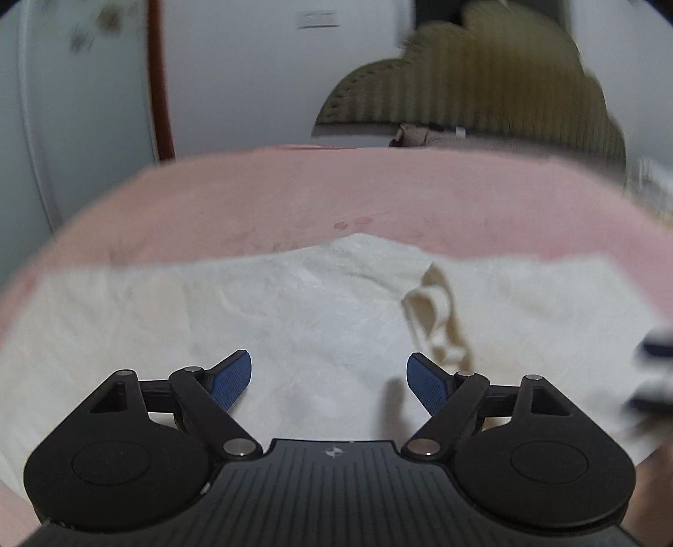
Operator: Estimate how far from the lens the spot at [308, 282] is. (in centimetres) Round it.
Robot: about 24 cm
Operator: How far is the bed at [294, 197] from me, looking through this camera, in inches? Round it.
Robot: about 17 in
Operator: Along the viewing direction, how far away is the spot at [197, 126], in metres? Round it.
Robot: about 1.37 m
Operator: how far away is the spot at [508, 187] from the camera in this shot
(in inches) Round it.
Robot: about 20 in
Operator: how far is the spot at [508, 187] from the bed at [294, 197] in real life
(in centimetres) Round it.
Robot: about 39 cm
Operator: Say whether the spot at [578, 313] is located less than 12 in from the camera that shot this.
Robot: yes
